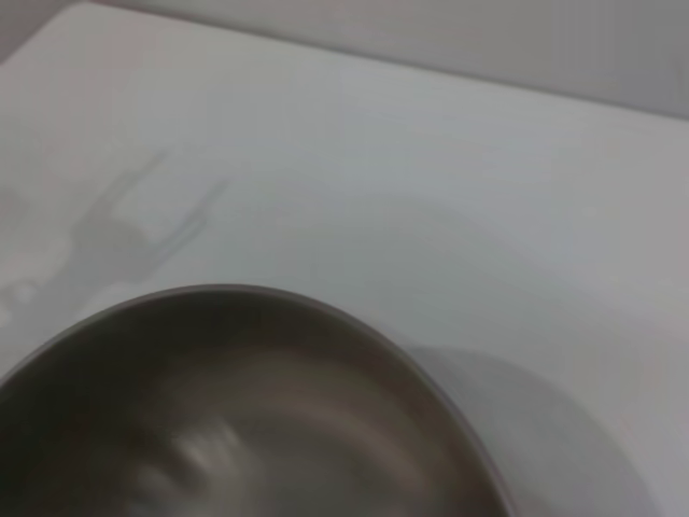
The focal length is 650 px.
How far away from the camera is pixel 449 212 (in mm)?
358

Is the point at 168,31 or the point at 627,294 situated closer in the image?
the point at 627,294

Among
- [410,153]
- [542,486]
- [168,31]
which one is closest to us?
[542,486]

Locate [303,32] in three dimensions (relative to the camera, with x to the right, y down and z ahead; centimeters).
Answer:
(-3.5, -16.1, 46.6)

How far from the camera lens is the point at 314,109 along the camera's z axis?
1.406ft

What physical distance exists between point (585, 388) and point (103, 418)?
0.210 meters

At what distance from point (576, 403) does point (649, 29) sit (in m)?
0.192

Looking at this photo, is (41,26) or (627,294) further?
(41,26)

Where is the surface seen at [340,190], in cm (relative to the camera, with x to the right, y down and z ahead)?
(-0.7, -4.2, 38.6)

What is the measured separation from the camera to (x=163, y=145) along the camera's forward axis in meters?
0.444

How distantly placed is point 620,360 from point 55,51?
488 millimetres

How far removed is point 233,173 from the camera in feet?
1.360

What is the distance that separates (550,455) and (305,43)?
327 mm

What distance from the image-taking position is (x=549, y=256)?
0.328 metres

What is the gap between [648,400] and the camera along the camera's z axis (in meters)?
0.281

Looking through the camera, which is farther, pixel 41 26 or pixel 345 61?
pixel 41 26

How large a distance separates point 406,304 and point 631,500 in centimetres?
13.2

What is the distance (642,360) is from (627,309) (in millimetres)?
25

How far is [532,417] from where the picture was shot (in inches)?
11.44

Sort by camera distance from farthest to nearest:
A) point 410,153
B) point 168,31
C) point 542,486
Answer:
1. point 168,31
2. point 410,153
3. point 542,486

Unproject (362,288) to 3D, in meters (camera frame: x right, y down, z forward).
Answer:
(0.006, 0.015, 0.347)

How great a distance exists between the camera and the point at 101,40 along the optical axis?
0.531m

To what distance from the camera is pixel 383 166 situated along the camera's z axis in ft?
1.273
